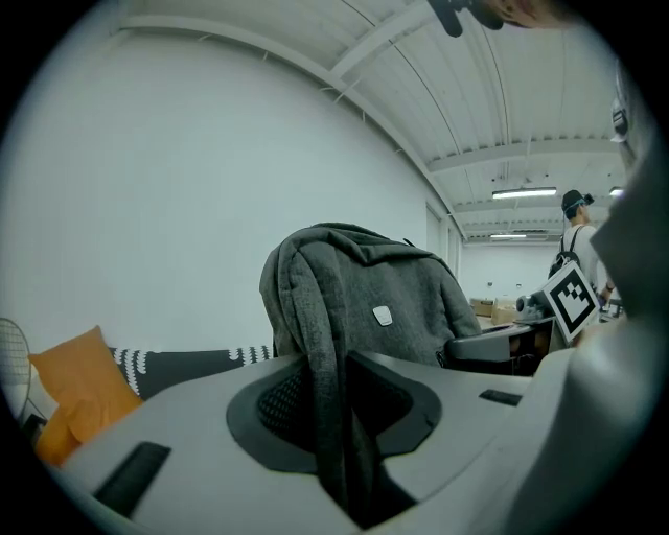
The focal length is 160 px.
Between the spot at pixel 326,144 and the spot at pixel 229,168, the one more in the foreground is the spot at pixel 229,168.
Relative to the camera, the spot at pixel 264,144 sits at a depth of 76.3 cm.
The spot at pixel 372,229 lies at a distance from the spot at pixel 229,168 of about 117.2 cm.
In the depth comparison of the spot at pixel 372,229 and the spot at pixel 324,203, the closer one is the spot at pixel 324,203.
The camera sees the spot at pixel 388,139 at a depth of 163.2 cm.
